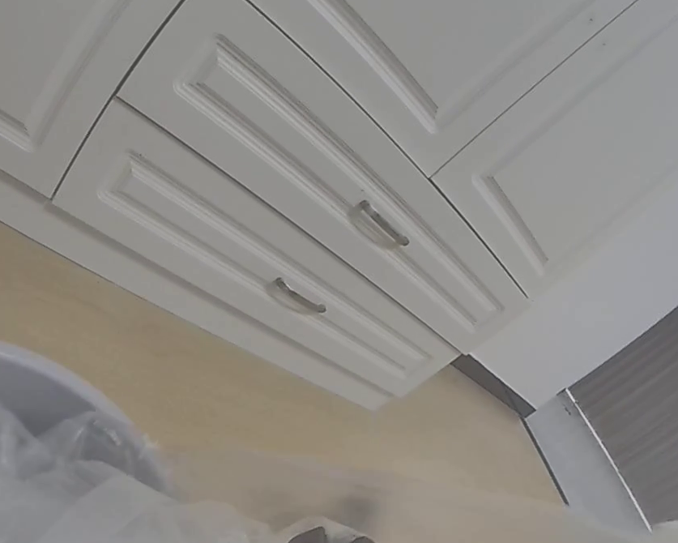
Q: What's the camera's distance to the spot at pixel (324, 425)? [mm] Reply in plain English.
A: The range from the camera to the spot at pixel (324, 425) is 789 mm.
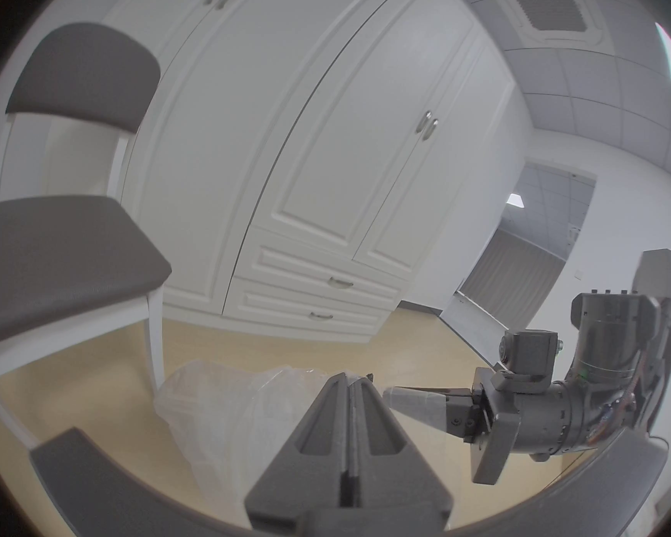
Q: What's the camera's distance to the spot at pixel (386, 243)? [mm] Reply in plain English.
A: The range from the camera to the spot at pixel (386, 243) is 808 mm.
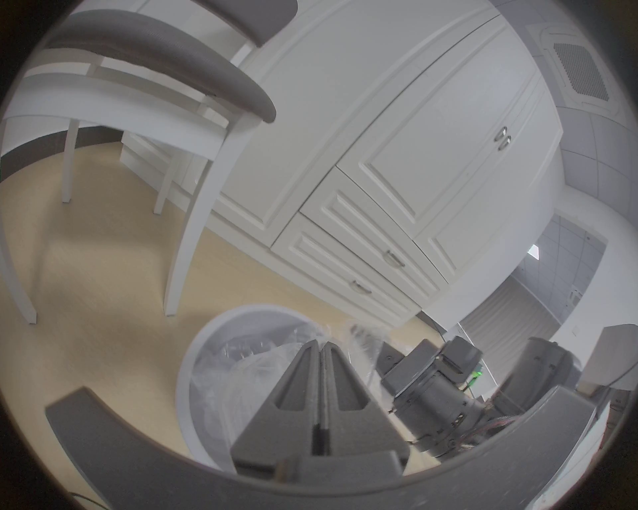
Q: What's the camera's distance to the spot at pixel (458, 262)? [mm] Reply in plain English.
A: The range from the camera to the spot at pixel (458, 262) is 672 mm.
